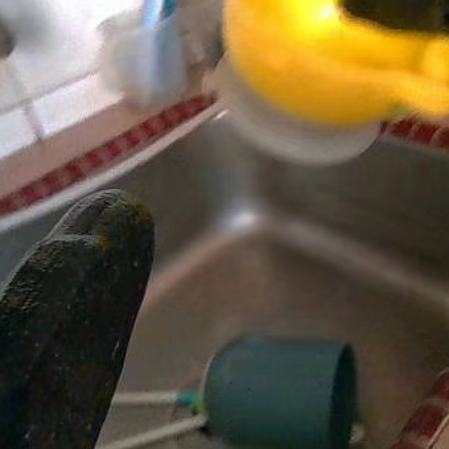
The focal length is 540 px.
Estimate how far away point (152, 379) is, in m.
0.42
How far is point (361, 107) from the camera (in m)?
0.24
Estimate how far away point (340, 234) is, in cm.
50.3
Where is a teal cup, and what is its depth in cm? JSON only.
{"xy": [279, 395], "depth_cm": 33.3}
